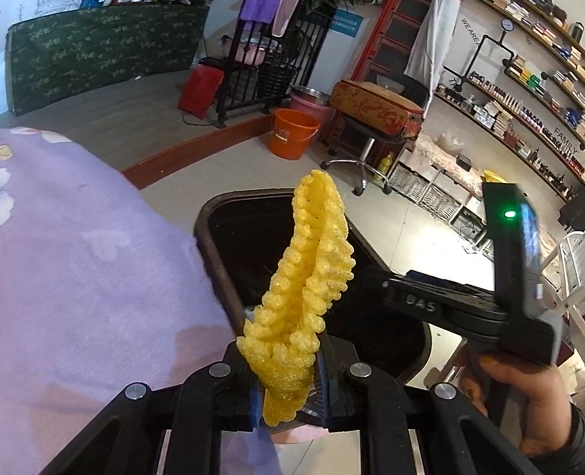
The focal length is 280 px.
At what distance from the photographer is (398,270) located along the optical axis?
1.338 meters

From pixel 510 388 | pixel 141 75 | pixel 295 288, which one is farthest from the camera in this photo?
pixel 141 75

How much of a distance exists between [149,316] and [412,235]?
1.667 m

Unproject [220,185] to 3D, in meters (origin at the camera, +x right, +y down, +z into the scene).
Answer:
(-0.375, -0.271, 1.399)

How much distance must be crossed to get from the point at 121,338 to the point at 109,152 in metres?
1.359

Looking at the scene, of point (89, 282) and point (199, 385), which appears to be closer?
point (199, 385)

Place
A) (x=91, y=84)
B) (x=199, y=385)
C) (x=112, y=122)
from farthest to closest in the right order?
(x=91, y=84) > (x=112, y=122) > (x=199, y=385)

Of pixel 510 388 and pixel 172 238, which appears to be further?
pixel 172 238

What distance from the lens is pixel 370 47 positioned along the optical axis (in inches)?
64.41

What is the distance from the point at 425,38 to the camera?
1.353 meters

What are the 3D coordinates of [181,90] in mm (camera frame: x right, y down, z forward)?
(-906, -1218, 1918)

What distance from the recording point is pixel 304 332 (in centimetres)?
9.0

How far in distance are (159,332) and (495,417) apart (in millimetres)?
245

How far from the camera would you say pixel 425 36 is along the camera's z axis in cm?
135.2

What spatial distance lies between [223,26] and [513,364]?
316.3 centimetres

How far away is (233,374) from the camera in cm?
7.5

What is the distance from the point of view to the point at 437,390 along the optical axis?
6.2 centimetres

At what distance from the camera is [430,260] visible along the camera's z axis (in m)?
1.484

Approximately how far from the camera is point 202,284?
231 millimetres

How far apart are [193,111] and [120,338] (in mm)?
1786

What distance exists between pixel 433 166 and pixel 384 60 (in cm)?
85.5

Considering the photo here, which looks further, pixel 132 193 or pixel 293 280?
pixel 132 193

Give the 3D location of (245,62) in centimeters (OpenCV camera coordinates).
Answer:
(-28.1, -104.9, 140.7)
